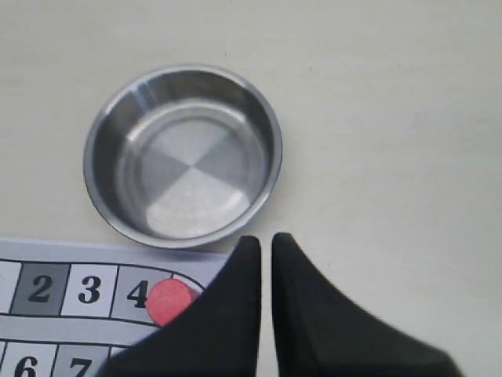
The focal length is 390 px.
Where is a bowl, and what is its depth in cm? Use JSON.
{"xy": [183, 151], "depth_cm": 39.4}
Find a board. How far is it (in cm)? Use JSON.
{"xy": [79, 302], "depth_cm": 34.8}
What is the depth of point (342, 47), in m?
0.430
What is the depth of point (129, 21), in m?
0.458
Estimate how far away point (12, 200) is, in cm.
38.6
